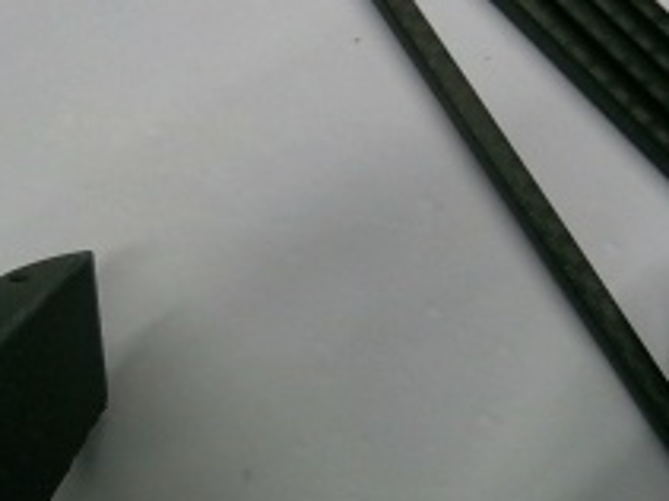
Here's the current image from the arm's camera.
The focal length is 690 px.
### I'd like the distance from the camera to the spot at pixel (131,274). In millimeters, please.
about 109 millimeters

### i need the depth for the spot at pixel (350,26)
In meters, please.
about 0.126 meters

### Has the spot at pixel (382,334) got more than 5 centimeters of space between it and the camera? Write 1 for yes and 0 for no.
1

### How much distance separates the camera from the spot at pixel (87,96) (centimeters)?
about 12.0 centimeters

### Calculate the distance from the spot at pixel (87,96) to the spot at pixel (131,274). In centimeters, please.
about 3.5 centimeters

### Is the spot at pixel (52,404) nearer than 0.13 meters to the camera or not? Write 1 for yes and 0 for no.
1

